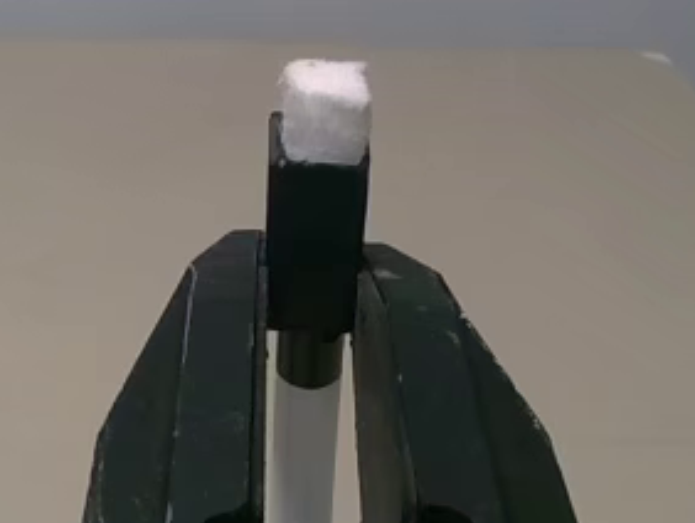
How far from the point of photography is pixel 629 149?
800mm

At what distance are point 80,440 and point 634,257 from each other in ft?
1.211

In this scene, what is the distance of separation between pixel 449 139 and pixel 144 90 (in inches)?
11.17

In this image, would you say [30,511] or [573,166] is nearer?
[30,511]

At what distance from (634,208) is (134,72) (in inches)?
18.82

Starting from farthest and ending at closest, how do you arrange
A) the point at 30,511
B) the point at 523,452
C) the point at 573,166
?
the point at 573,166, the point at 30,511, the point at 523,452

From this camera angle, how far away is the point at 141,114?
0.818 m

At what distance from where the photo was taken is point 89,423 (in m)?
0.460

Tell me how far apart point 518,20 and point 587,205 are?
72.7cm

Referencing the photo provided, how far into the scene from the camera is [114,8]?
4.369 feet

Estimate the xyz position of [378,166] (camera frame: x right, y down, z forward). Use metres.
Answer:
(0.023, -0.073, 0.748)

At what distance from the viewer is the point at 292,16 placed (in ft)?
4.427

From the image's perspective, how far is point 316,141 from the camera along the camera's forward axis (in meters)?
0.113

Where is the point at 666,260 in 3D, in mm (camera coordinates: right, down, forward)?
(196, -2, 641)

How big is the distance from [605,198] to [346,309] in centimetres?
62.2

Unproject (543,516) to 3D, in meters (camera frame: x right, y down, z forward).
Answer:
(0.016, 0.021, 0.085)

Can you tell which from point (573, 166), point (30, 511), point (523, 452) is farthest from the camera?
point (573, 166)

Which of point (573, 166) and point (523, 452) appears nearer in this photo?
point (523, 452)

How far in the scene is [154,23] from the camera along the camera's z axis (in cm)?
134.6

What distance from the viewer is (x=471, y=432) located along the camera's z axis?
9.3 cm

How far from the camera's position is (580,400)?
1.657 ft

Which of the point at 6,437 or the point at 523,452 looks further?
the point at 6,437

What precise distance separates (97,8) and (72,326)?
3.006 feet
